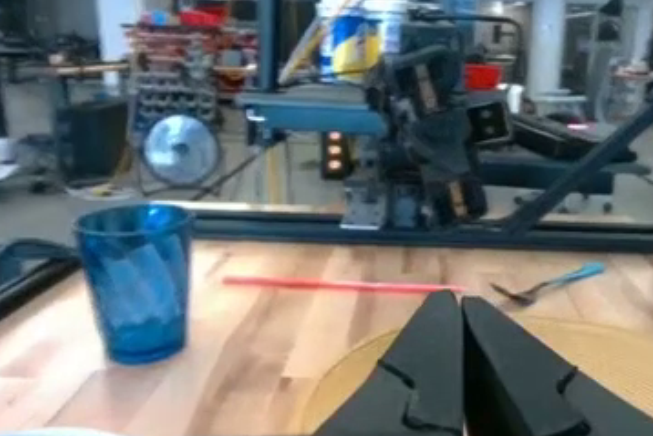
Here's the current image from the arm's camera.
gripper tip distance to the cup at x=141, y=309 (centimeters): 35
